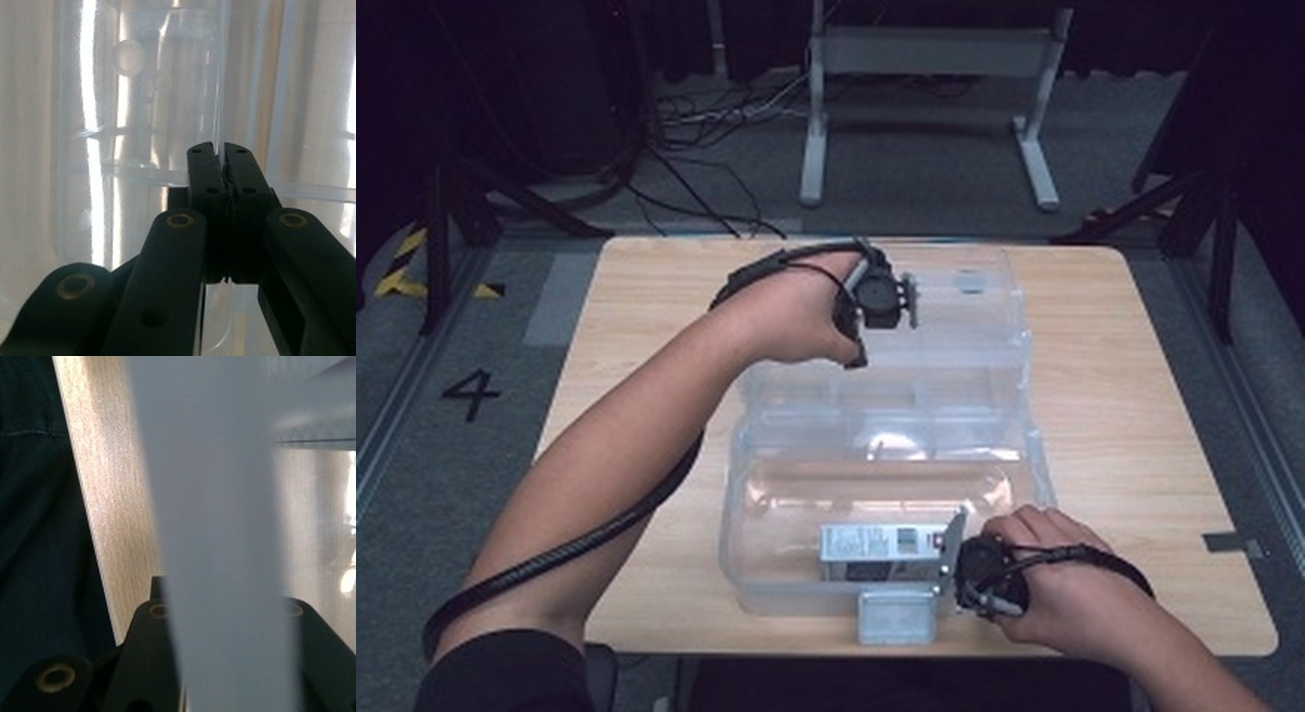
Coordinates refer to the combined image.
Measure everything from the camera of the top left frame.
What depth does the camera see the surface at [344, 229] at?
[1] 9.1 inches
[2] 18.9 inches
1

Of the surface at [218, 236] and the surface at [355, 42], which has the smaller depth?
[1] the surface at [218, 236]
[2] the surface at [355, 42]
1

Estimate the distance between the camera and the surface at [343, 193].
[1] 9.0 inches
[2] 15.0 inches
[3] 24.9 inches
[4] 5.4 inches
1

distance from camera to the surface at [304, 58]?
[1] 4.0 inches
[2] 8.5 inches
2

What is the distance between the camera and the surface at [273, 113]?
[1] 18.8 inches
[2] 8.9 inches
2

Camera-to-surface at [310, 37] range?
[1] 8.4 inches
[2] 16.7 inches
1

